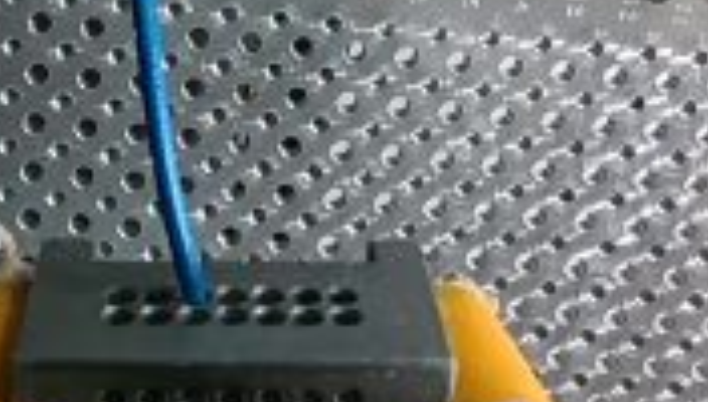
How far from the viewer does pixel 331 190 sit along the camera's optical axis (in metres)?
0.482

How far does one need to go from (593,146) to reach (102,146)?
0.191 meters

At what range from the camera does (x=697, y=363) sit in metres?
0.524

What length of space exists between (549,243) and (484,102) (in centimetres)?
6.6

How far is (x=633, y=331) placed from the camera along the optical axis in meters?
0.516

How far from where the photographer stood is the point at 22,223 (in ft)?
1.540

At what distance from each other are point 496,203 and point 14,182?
190mm

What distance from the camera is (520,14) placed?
1.514ft

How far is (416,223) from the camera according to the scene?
48.7cm

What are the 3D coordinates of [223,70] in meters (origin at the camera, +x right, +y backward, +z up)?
(-0.050, -0.460, 0.050)

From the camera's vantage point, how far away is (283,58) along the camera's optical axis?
45.7 centimetres

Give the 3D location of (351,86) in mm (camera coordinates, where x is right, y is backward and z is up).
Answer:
(-1, -464, 44)

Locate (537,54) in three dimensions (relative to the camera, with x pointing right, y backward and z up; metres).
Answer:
(0.069, -0.468, 0.056)

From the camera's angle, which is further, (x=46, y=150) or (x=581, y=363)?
(x=581, y=363)

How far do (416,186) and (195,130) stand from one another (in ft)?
0.297

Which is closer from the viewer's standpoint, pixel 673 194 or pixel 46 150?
pixel 46 150

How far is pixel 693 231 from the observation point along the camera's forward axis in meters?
0.504

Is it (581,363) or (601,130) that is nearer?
(601,130)

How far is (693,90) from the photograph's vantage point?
48.0 centimetres

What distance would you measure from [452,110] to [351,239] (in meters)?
0.065

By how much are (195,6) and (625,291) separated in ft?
0.688
